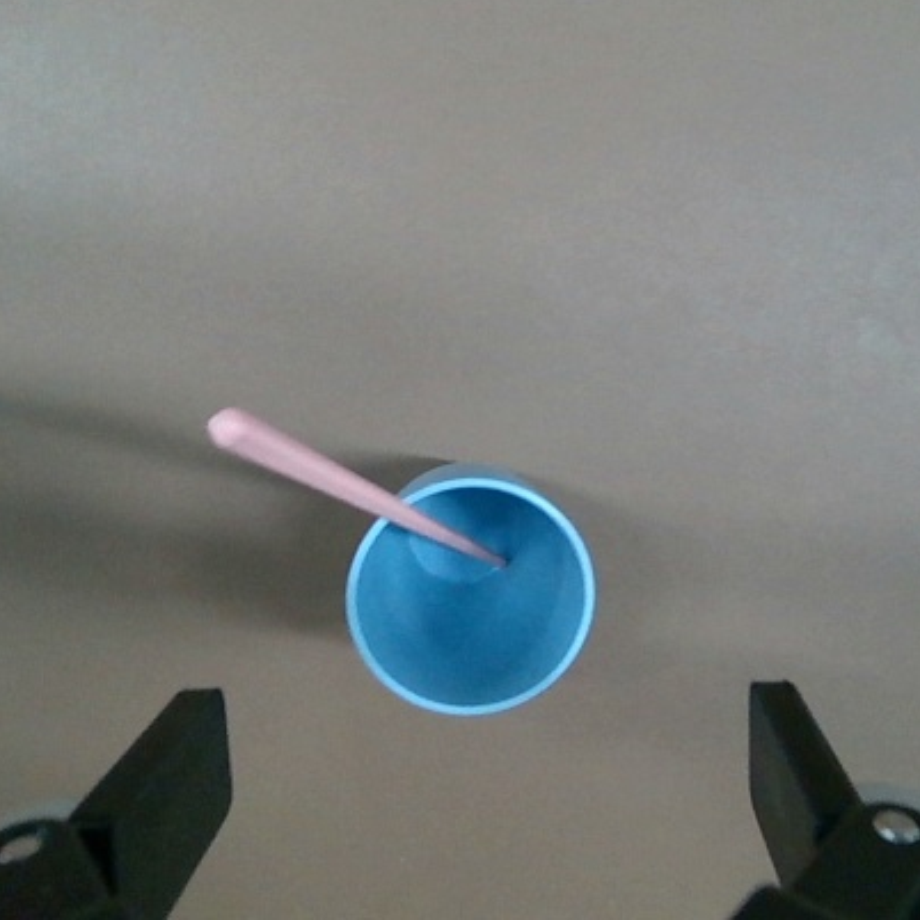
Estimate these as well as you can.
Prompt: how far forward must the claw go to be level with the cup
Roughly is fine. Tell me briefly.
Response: Roughly 0.17 m ahead of the tips.

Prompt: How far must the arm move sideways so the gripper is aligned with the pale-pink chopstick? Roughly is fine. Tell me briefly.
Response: From here, 0.05 m to the left.

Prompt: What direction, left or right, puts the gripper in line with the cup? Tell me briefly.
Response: Should be left.

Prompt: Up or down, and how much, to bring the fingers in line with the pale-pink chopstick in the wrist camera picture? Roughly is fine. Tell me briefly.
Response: 0.05 m up relative to the gripper axis.

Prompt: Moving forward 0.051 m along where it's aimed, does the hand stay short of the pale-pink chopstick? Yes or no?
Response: no

